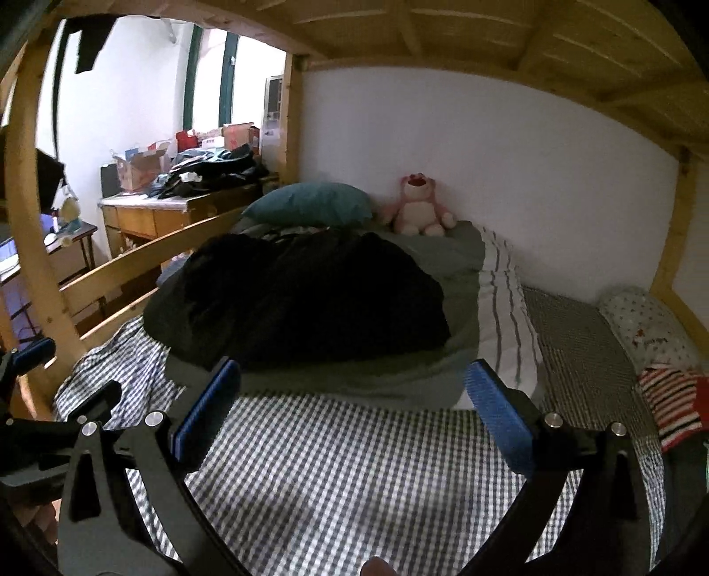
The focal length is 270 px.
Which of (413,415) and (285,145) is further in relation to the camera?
(285,145)

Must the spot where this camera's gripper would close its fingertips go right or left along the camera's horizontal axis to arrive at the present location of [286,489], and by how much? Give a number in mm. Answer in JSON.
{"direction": "left", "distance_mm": 126}

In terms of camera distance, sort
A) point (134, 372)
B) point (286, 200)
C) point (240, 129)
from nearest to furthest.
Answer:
point (134, 372)
point (286, 200)
point (240, 129)

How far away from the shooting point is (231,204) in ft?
3.615

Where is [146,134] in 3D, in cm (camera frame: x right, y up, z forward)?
(-149.1, 109.7, 125.3)

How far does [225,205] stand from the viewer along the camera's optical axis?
1075 millimetres

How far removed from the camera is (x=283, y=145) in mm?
1224

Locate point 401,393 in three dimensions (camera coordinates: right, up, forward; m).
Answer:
(0.105, -0.239, 0.573)

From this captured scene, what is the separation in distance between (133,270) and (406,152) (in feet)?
3.953

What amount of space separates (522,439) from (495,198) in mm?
1265

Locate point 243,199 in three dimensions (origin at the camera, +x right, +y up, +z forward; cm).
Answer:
(-52.8, 42.0, 115.7)

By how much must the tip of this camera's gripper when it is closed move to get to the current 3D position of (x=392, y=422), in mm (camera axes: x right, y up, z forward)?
(81, -254, 401)

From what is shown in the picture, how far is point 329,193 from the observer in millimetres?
977

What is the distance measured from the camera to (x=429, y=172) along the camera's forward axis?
114.5 cm

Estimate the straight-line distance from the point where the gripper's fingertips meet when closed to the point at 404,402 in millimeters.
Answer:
501

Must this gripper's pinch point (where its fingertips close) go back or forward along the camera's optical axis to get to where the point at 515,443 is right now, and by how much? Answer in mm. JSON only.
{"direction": "back", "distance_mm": 62}

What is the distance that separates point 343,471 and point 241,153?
1432 millimetres

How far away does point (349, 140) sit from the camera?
3.916ft

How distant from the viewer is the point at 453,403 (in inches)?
21.70

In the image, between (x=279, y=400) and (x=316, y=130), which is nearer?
(x=279, y=400)

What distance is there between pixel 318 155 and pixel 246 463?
4.424ft

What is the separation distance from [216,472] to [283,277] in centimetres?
43.3

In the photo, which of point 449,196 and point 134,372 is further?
point 449,196

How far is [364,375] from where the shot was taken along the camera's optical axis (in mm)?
571

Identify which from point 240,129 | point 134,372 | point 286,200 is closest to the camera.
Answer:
point 134,372

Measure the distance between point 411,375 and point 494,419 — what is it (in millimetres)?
519

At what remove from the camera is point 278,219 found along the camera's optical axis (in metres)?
0.942
